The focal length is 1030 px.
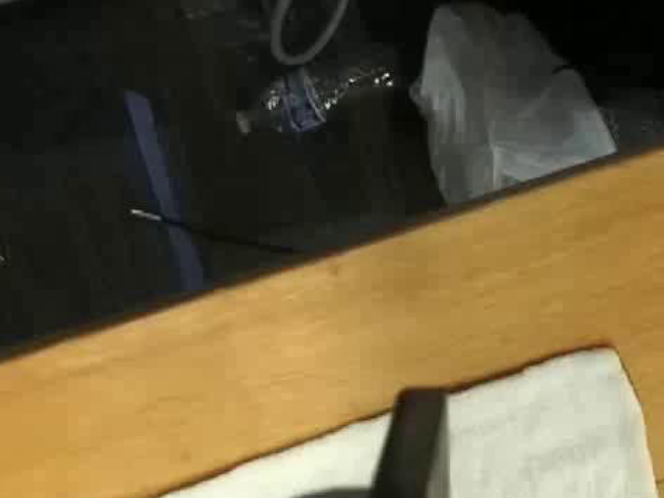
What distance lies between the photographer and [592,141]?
1.000m

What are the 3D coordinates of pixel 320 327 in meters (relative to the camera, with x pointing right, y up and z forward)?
(-0.004, -0.031, 0.416)

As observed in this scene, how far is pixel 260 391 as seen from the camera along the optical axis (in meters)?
0.423

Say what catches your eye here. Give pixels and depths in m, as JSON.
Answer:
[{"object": "cloth", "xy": [556, 476], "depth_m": 0.429}]

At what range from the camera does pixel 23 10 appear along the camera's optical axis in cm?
121.8

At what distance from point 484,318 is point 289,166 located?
857 mm

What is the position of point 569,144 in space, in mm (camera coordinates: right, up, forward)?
(232, 104, 996)

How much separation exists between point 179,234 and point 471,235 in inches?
35.52

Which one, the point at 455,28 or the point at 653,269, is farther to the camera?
the point at 455,28

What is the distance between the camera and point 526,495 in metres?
0.431

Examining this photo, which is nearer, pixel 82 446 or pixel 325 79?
pixel 82 446

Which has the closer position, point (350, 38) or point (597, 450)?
point (597, 450)

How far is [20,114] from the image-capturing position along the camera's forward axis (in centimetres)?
125.0

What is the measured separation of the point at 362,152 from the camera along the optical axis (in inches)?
49.09

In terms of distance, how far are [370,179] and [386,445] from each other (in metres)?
1.125

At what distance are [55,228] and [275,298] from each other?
912 mm

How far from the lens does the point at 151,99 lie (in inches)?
48.92

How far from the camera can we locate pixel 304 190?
1263 mm
